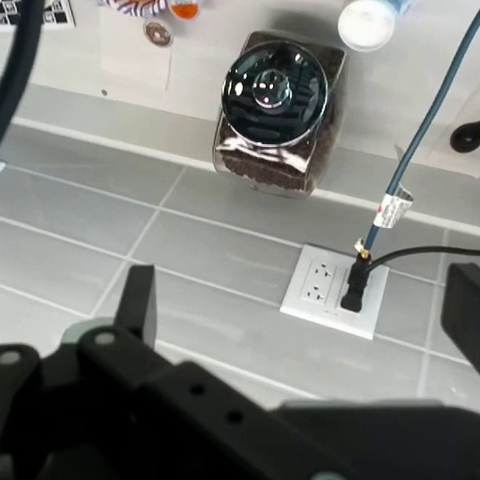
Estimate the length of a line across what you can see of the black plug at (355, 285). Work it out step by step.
Actual size ≈ 7.1 cm
Opposite edges: (350, 310), (362, 255)
Size in pixels = √((362 − 350)² + (310 − 255)²) = 56 px
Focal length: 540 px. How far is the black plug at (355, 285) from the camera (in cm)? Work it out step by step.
Depth = focal length × actual size ÷ size in pixels = 540 × 7.1 ÷ 56 = 68.5 cm
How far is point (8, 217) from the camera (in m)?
0.848
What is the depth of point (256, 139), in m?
0.677
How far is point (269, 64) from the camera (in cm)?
66.5
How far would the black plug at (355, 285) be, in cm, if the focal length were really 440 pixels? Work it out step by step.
Depth = focal length × actual size ÷ size in pixels = 440 × 7.1 ÷ 56 = 55.8 cm
